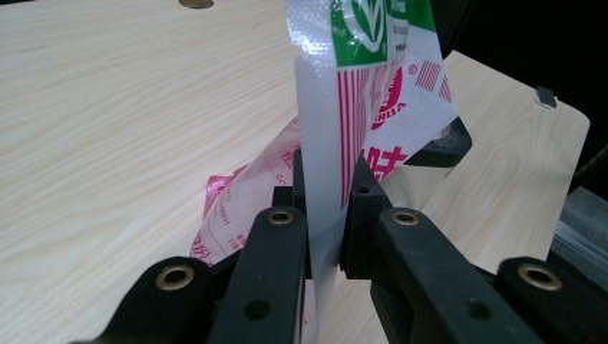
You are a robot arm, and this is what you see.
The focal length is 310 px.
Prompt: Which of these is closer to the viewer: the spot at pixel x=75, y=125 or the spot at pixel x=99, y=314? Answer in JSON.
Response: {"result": "spot at pixel x=99, y=314"}

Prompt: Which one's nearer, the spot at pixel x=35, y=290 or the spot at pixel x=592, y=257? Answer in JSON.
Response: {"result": "spot at pixel x=35, y=290"}

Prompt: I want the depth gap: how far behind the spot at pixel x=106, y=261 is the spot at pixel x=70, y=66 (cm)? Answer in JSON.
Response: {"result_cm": 11.8}

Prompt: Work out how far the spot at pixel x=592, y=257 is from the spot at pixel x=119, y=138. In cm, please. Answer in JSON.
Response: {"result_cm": 153.2}

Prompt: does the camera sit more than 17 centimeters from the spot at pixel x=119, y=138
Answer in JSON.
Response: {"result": true}

